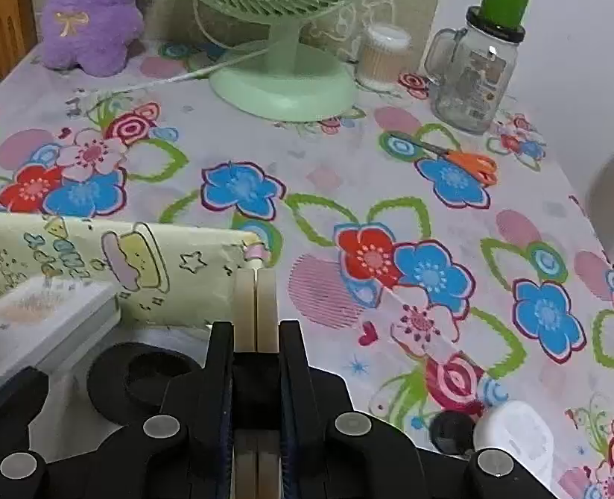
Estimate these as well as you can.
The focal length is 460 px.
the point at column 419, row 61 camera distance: 59 cm.
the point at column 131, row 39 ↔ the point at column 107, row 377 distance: 40 cm.
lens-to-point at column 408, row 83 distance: 57 cm.
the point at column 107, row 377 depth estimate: 24 cm.
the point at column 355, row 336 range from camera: 31 cm.
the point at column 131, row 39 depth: 47 cm.
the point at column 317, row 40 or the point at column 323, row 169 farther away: The point at column 317, row 40.
